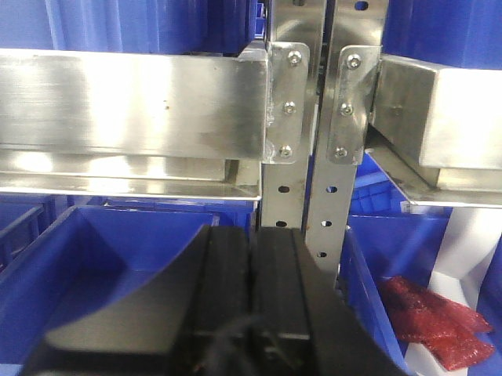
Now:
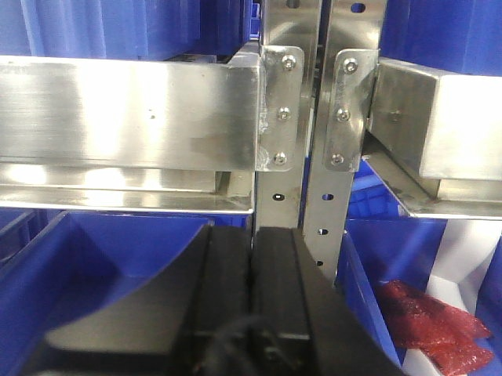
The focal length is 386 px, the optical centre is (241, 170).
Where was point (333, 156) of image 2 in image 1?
[337, 149]
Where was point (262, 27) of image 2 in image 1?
[268, 25]
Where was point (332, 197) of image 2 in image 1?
[335, 189]
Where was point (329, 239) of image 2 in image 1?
[333, 231]
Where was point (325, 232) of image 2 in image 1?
[328, 224]
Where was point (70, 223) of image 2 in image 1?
[78, 218]
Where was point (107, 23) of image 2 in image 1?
[123, 19]
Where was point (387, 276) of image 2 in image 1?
[390, 271]
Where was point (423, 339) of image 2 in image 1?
[424, 333]
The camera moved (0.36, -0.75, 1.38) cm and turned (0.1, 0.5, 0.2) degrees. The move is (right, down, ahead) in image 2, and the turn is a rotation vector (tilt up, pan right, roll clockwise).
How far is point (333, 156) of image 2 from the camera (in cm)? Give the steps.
In image 1: (337, 149)
Lens distortion: small
Without the rotation = (337, 149) rotated by (-0.1, -0.5, -0.2) degrees = (333, 149)
Shift in y = 149 - 156 = -7 px, too small to triangulate
Estimated depth ≈ 39.7 cm
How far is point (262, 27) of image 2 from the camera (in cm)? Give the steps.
In image 1: (268, 25)
Lens distortion: small
Without the rotation = (268, 25) rotated by (-0.1, -0.5, -0.2) degrees = (264, 26)
Shift in x = 264 - 262 = 2 px, too small to triangulate
Estimated depth ≈ 34.3 cm
